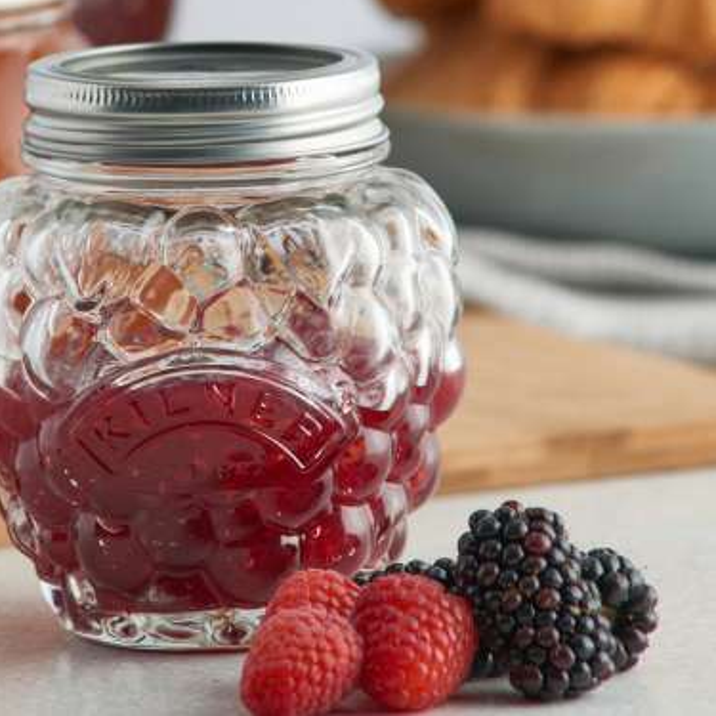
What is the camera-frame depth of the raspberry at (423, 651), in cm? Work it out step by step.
Edge pixels: (412, 574), (412, 712)
True size across the view ≈ 2.4 cm
Size in the image = 712 - 574 = 138 px
Focal length ≈ 4290 px
Distance from the camera = focal length · true size / size in the image = 4290 · 2.4 / 138 = 74.6 cm
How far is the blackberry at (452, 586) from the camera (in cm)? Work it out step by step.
Edge pixels: (376, 569), (501, 675)
True size across the view ≈ 2.9 cm
Size in the image = √((501 - 376)² + (675 - 569)²) = 164 px
Distance from the camera = focal length · true size / size in the image = 4290 · 2.9 / 164 = 75.9 cm
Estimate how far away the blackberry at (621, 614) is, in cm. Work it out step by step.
Edge pixels: (593, 547), (633, 666)
True size across the view ≈ 2.2 cm
Size in the image = √((633 - 593)² + (666 - 547)²) = 126 px
Distance from the camera = focal length · true size / size in the image = 4290 · 2.2 / 126 = 74.9 cm
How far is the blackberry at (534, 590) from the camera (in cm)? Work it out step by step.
Edge pixels: (534, 508), (534, 701)
True size across the view ≈ 3.4 cm
Size in the image = 701 - 508 = 193 px
Distance from the camera = focal length · true size / size in the image = 4290 · 3.4 / 193 = 75.6 cm
